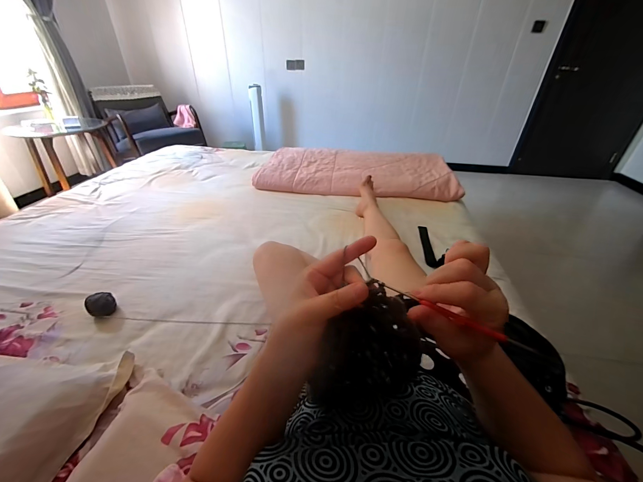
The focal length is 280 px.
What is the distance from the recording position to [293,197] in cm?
121.2

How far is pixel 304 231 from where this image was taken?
1003 millimetres

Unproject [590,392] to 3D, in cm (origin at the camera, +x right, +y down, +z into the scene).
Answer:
(121.2, 68.4, 124.8)

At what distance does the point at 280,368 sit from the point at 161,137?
2621 mm

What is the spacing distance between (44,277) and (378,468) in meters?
0.978

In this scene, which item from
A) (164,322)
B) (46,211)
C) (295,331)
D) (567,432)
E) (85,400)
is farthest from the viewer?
(46,211)

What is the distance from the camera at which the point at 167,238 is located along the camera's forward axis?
3.091 feet

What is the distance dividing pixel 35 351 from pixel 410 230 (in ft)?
3.454

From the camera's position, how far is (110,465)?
35.7 cm

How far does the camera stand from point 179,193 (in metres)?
1.221

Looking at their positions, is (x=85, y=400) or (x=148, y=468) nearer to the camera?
(x=148, y=468)

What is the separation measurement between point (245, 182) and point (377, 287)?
1.219 meters

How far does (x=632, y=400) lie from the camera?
1108mm

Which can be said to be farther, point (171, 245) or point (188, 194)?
point (188, 194)

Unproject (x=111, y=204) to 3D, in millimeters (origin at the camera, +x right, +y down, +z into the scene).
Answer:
(-848, -147, 1121)

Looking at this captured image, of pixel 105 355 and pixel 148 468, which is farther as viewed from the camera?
pixel 105 355

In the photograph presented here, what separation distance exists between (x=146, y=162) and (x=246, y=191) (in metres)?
0.759

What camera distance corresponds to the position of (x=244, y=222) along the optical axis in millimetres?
1046

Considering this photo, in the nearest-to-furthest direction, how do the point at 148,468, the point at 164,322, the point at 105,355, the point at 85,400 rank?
the point at 148,468
the point at 85,400
the point at 105,355
the point at 164,322

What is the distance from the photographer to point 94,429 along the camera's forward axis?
46.2 cm

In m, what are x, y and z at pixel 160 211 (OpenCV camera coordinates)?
(-0.621, -0.114, 1.070)

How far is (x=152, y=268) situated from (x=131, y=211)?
37.1 centimetres

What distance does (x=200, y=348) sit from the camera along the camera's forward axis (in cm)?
59.9
